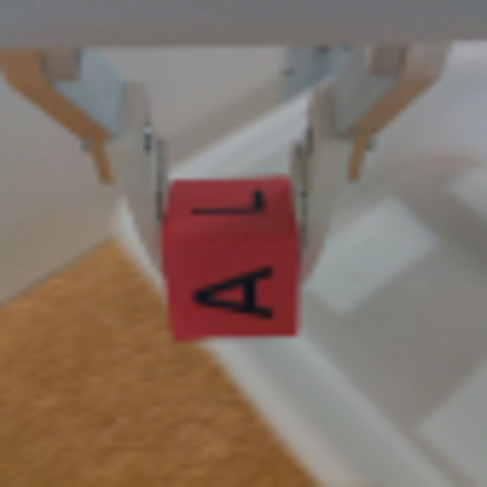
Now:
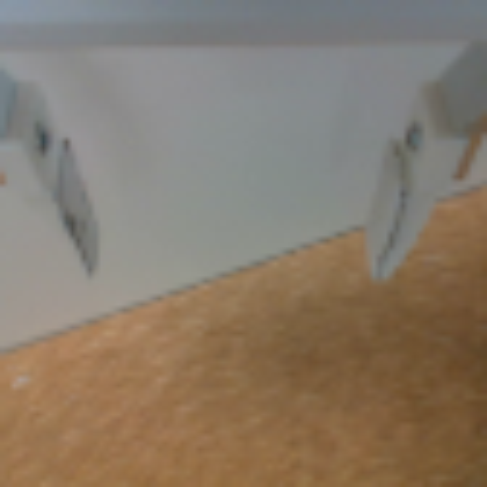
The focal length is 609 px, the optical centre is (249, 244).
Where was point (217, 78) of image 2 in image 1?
out of view
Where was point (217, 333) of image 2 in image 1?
out of view
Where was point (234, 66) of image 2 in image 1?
out of view
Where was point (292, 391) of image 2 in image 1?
out of view
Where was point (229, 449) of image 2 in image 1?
out of view
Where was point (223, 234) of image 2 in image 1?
out of view
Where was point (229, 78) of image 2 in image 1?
out of view
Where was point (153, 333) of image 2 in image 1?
out of view
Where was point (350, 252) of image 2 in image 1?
out of view
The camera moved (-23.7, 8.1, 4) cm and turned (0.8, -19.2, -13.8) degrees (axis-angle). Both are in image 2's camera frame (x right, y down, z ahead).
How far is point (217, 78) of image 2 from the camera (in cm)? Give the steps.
In image 1: out of view, so can't triangulate
Depth by eye ≈ 26.4 cm
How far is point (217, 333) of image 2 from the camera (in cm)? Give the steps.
In image 1: out of view, so can't triangulate
Depth by eye ≈ 33.9 cm
